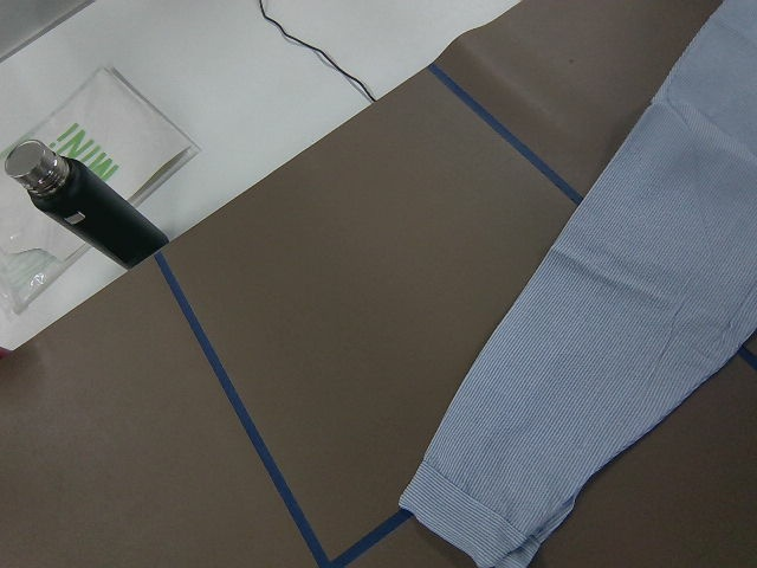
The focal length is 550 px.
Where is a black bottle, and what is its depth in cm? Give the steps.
Location: (64, 188)
Opposite edges: (64, 226), (102, 181)
Span in the image = sqrt((102 - 64)**2 + (226 - 181)**2) = 59 px
Physical span ~ 6.6 cm
Distance = focal length * physical span / span in the image = 550 * 6.6 / 59 = 61.5 cm
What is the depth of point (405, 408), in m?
0.516
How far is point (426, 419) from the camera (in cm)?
50.8
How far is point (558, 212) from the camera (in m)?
0.564
